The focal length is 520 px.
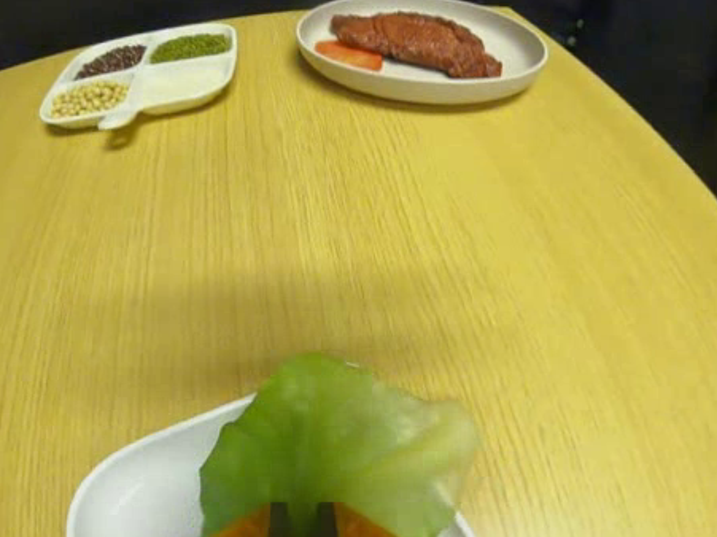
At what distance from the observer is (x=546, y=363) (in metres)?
0.215

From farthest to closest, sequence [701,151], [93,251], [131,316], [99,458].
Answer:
[701,151]
[93,251]
[131,316]
[99,458]

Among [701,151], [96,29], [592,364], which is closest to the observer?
[592,364]

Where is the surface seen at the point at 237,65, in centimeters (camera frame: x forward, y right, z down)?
(40.4, -9.8, -19.9)

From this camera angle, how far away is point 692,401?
0.650 ft

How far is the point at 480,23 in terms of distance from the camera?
1.392ft

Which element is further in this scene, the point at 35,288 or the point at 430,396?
the point at 35,288

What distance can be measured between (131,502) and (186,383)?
6.5 cm

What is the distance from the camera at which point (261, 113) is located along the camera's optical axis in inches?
13.76

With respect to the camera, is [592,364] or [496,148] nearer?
[592,364]

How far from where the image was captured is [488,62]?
356mm

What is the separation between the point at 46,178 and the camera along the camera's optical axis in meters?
0.318

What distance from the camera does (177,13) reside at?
51.8cm

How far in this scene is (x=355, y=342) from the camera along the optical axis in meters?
0.225

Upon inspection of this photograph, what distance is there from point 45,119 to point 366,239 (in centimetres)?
28.2

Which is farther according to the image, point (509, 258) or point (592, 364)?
point (509, 258)

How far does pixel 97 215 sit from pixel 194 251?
0.081m

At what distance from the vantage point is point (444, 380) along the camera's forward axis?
8.33 inches

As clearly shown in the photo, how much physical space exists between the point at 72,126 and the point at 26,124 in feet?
0.249

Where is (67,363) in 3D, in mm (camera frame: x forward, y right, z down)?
(220, -140, 51)

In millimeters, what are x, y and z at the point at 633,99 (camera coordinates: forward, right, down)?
(696, 433, -309)

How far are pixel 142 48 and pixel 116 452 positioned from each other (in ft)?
1.361

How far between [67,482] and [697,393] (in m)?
0.288
